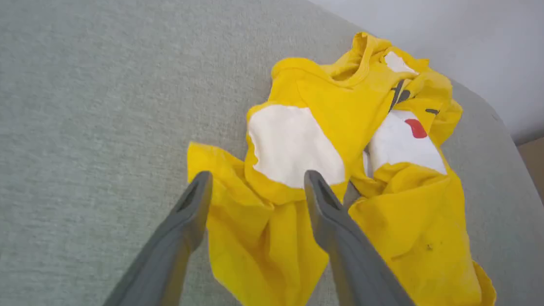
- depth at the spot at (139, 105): 16.8cm
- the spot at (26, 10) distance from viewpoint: 16.3cm
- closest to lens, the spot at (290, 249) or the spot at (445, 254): the spot at (290, 249)
